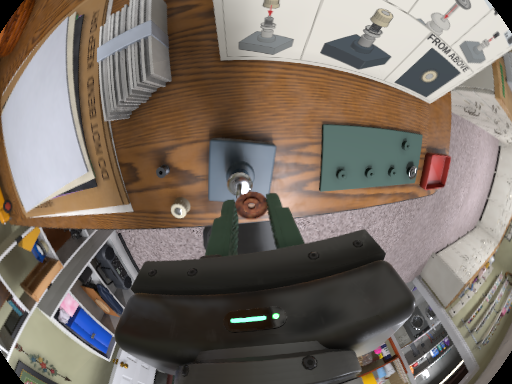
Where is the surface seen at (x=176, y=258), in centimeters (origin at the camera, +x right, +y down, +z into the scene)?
(-66.0, 55.2, 134.0)

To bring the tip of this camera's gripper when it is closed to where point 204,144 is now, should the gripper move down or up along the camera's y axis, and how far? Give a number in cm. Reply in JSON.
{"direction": "up", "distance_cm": 8.2}

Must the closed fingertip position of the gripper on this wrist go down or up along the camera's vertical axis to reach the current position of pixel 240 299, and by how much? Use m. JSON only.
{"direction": "down", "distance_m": 0.023}

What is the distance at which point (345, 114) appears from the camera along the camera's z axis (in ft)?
0.803

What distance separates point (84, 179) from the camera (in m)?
0.232

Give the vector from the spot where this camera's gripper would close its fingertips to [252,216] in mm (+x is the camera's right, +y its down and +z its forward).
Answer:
(1, 10, 7)

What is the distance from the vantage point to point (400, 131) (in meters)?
0.249

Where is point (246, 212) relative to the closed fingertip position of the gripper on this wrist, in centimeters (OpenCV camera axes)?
(-0.5, 0.7, 0.6)

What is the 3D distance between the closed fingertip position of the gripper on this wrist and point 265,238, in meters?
0.859

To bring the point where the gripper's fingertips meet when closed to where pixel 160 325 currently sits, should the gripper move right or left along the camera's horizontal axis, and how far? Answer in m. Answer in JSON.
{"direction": "left", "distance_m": 0.028}

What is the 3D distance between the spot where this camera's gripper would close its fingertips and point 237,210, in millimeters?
14

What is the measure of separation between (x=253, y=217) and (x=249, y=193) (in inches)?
0.99

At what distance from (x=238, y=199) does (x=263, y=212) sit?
27 millimetres

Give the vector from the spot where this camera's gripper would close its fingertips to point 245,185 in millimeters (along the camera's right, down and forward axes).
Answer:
(-8, -20, 45)

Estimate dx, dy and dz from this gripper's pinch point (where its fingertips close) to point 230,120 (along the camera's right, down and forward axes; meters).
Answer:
(-0.032, -0.114, 0.079)

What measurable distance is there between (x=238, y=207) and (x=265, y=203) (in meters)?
0.025

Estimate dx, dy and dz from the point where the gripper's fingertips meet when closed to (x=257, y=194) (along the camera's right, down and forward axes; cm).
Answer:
(0.5, -1.1, -0.2)

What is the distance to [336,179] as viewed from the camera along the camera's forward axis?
0.280 metres

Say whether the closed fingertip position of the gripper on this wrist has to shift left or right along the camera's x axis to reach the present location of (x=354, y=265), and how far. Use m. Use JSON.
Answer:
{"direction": "right", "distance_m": 0.041}

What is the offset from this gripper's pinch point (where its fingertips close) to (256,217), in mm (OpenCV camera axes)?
(4, 11, 6)
